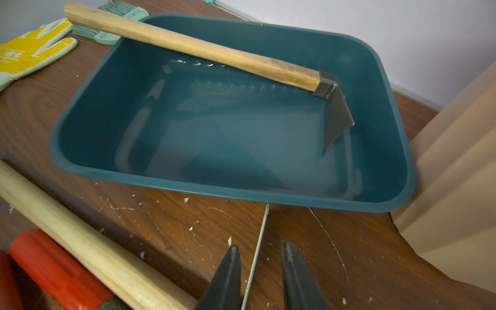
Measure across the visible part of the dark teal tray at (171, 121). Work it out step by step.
Actual size ≈ 34.6 cm
Opposite edges: (79, 90), (404, 130)
Apparent size = √((404 − 79)² + (130 − 90)²) = 327 px
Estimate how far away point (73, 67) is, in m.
0.322
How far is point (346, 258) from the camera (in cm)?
19.1
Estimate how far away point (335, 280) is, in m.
0.182
